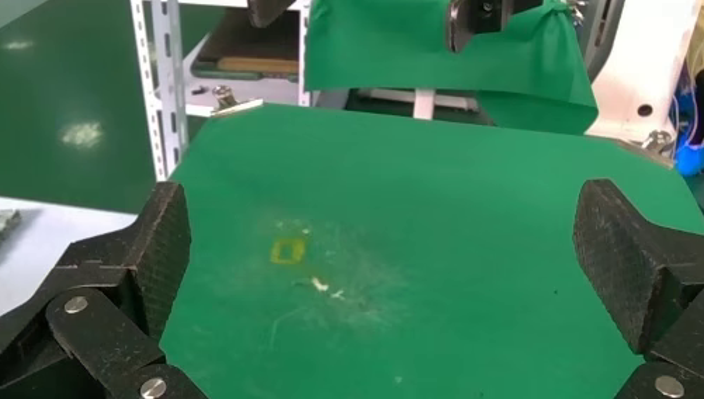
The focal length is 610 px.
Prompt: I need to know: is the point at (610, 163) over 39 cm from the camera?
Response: yes

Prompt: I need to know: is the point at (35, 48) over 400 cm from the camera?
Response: no

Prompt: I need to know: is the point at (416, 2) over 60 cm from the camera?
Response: yes

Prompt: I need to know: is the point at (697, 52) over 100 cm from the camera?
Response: yes

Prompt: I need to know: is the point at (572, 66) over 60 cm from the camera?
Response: yes

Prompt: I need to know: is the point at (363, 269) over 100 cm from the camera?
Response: no

